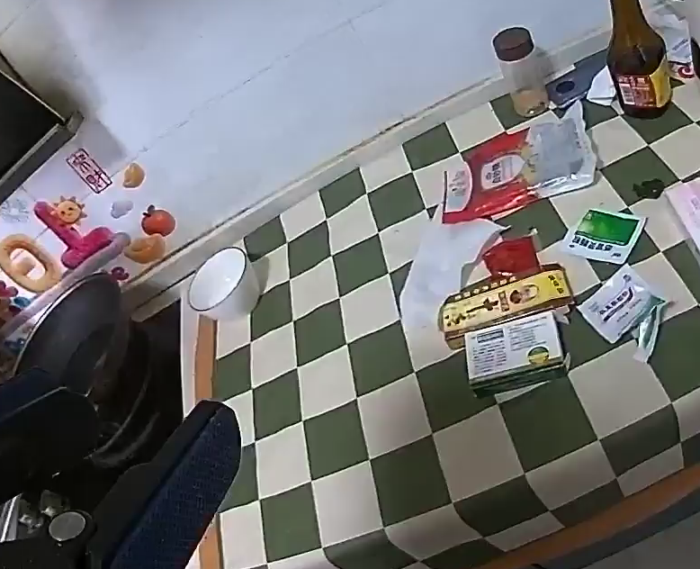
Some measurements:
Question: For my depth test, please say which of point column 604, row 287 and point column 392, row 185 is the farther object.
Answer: point column 392, row 185

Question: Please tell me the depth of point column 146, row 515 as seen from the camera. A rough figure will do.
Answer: I'd say 84 mm.

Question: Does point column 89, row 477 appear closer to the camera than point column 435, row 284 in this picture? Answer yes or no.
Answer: No

